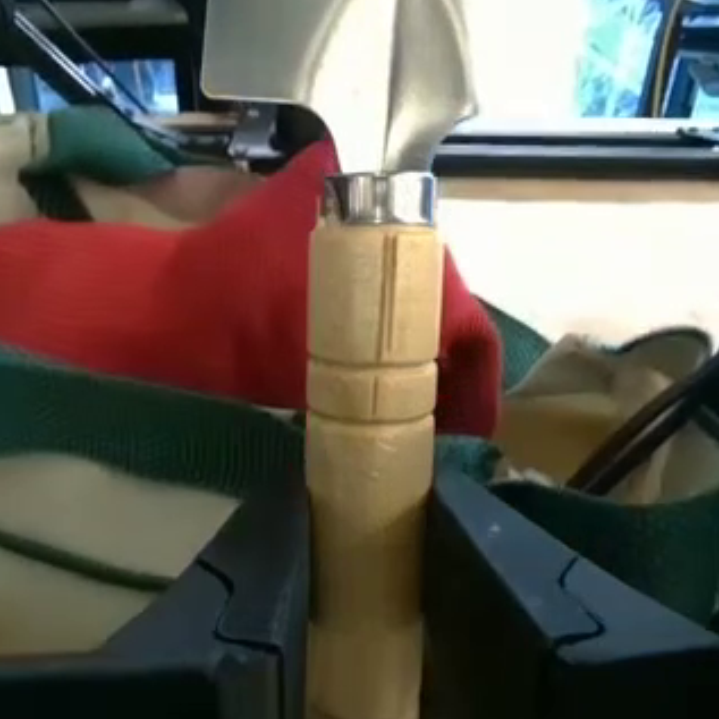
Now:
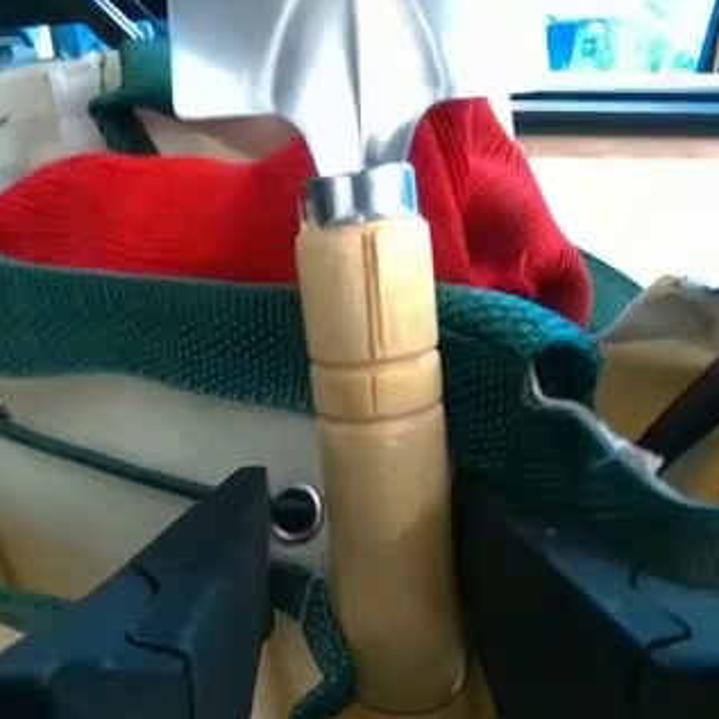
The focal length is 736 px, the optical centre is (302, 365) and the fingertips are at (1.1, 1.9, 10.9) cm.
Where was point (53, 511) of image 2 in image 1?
out of view
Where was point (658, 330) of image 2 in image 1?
[564, 385]
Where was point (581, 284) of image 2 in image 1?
[491, 347]
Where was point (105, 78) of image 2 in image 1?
[35, 144]
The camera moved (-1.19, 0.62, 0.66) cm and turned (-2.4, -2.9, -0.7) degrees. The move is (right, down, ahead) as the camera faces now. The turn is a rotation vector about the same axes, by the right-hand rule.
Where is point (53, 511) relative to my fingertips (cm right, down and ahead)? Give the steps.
Match in image 1: out of view, so can't triangulate
Estimated depth ≈ 12.1 cm
Right of the camera = (x − centre x) × depth ÷ focal length = (53 − 302) × 12.1 ÷ 736 = -4.1 cm
Down from the camera = (y − centre y) × depth ÷ focal length = (511 − 365) × 12.1 ÷ 736 = 2.4 cm
Offset = (right, down, depth) − fingertips = (-4.1, 2.4, 12.1) − (1.1, 1.9, 10.9) = (-5.2, 0.5, 1.2) cm
Would closing now pinch that exact spot? no
